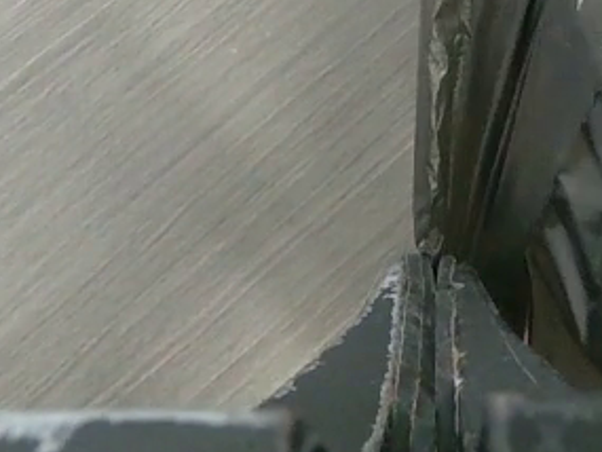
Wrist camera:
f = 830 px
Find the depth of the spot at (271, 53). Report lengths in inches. 18.2
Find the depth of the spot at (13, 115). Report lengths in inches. 18.5
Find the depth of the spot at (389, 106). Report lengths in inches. 17.9
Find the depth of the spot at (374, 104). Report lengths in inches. 17.9
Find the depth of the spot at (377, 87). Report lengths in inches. 17.9
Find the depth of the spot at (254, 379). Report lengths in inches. 17.5
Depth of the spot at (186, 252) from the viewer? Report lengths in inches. 17.9
